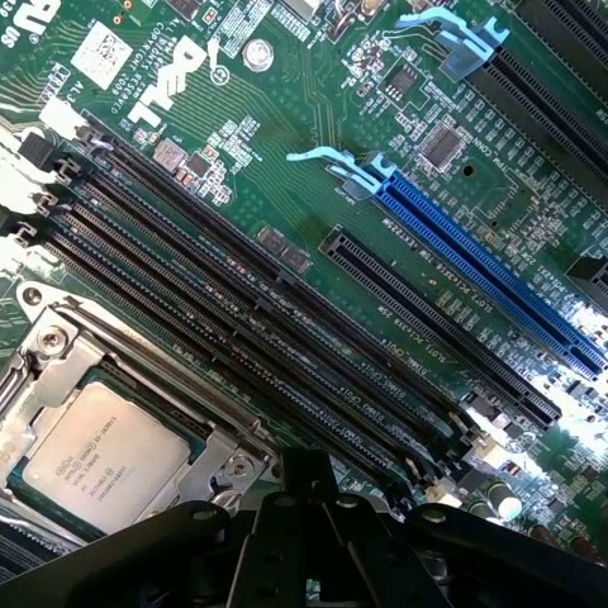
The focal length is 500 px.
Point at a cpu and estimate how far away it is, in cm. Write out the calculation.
Location: (107, 454)
Edge pixels: (57, 425), (155, 498)
Size in pixels = √((155 − 57)² + (498 − 425)²) = 122 px
Actual size ≈ 3.7 cm
Depth = focal length × actual size / size in pixels = 500 × 3.7 / 122 = 15.2 cm
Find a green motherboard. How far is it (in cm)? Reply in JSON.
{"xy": [278, 141], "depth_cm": 13.7}
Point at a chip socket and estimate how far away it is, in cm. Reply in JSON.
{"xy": [51, 381], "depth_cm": 14.5}
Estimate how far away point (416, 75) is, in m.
0.134
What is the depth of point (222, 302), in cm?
14.5
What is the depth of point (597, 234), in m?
0.146
